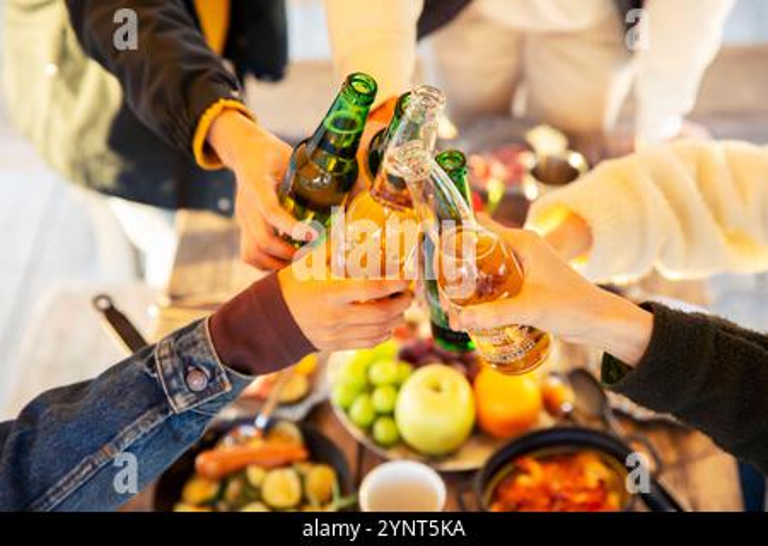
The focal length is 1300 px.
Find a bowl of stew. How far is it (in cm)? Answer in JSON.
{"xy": [564, 476], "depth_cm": 140.0}
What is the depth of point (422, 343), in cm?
152.4
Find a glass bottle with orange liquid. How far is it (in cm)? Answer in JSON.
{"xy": [471, 263], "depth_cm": 118.1}
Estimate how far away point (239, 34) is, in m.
1.814
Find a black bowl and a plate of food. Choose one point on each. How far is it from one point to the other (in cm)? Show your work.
Black bowl: pixel (562, 446), depth ≈ 140.8 cm
Plate of food: pixel (430, 403), depth ≈ 142.9 cm
Offset in the image plane ≈ 14.9 cm
Depth offset = 142.9 − 140.8 = 2.1 cm
Straight-line distance = √(offset in the image plane² + depth offset²) = √(14.9² + 2.1²) = 15.0 cm
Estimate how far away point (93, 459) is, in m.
1.165
